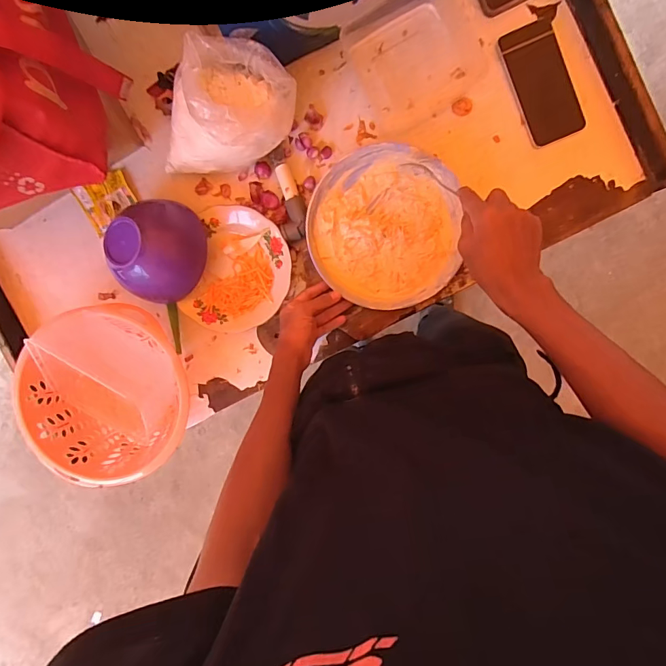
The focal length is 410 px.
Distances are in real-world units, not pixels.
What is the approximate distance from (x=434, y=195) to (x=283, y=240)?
0.738 feet

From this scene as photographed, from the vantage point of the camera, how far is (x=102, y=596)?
1418 mm

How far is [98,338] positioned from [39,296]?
130mm

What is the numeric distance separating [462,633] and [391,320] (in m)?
0.38

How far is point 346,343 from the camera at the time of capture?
632mm

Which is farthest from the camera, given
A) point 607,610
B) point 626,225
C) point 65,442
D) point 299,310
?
point 626,225

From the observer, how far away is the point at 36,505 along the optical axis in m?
1.39

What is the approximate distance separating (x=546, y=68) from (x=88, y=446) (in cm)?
86.9

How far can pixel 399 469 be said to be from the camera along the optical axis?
39.8 cm

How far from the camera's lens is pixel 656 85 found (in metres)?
1.24

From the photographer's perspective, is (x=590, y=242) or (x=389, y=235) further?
(x=590, y=242)

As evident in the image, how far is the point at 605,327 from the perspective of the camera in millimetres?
1302

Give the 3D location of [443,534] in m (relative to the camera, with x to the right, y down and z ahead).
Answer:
(0.104, 0.190, 0.383)

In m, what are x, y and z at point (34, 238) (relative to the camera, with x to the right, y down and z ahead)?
(-0.463, -0.146, 0.631)

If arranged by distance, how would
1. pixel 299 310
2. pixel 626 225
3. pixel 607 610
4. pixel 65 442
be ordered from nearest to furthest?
1. pixel 607 610
2. pixel 299 310
3. pixel 65 442
4. pixel 626 225

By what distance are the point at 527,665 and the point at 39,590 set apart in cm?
172.4

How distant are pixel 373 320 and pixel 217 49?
15.45 inches

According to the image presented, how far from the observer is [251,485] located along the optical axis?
1.221 ft

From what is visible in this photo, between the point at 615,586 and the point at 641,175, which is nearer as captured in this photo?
the point at 615,586

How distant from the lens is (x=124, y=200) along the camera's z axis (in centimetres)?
62.6

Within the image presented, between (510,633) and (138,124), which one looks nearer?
(510,633)

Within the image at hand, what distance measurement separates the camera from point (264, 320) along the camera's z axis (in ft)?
2.00

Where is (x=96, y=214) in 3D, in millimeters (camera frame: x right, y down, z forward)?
(-363, -182, 624)
